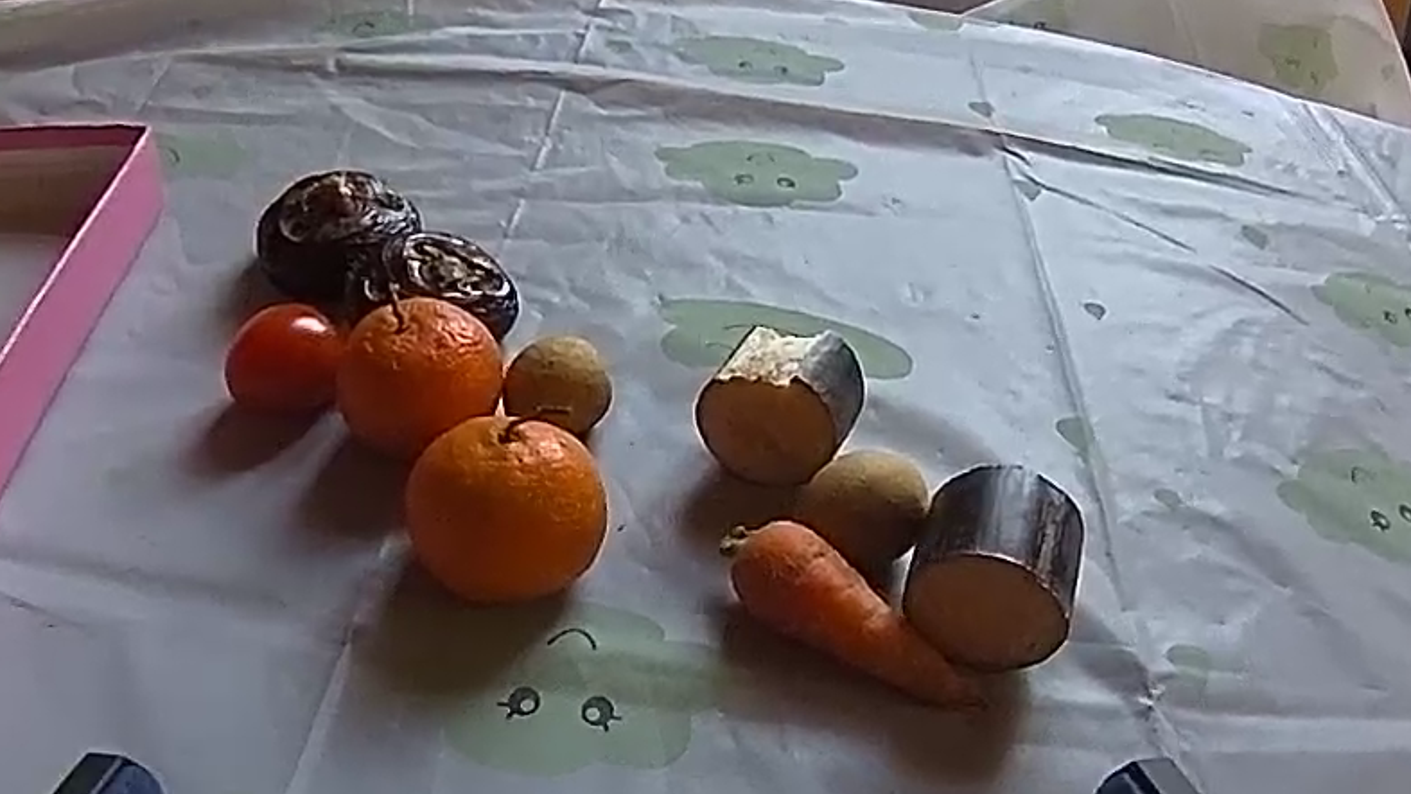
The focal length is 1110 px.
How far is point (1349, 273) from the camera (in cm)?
34.8
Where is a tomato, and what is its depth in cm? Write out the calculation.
Position in the image: (284, 354)
Opposite edges: (272, 417), (293, 304)
Size in the image = sqrt((293 - 272)**2 + (417 - 304)**2) = 115 px
True size ~ 2.8 cm
Distance from the camera = focal length * true size / size in the image = 1110 * 2.8 / 115 = 27.0 cm
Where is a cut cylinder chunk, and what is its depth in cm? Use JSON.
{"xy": [993, 563], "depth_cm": 19.9}
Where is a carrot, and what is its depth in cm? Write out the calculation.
Position in the image: (851, 617)
Opposite edges: (741, 548), (973, 703)
Size in the image = sqrt((973 - 741)**2 + (703 - 548)**2) = 279 px
True size ~ 5.6 cm
Distance from the camera = focal length * true size / size in the image = 1110 * 5.6 / 279 = 22.3 cm
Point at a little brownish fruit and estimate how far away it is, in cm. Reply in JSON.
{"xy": [555, 383], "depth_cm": 25.5}
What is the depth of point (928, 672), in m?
0.208
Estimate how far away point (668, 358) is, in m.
0.293
